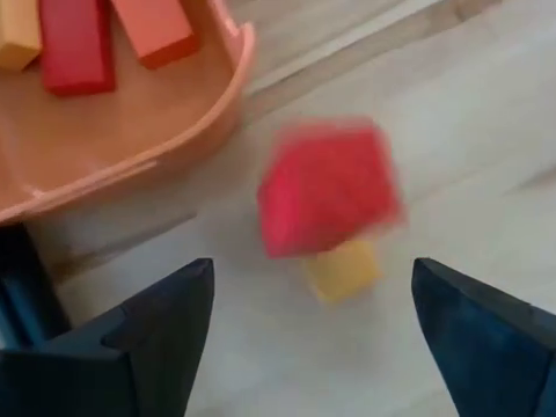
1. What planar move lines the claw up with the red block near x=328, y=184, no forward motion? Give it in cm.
0.2 cm to the right, 2.8 cm up
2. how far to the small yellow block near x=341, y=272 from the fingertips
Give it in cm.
7.6 cm
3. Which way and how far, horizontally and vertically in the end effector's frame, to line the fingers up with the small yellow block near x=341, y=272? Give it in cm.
1.8 cm to the right, 3.5 cm down
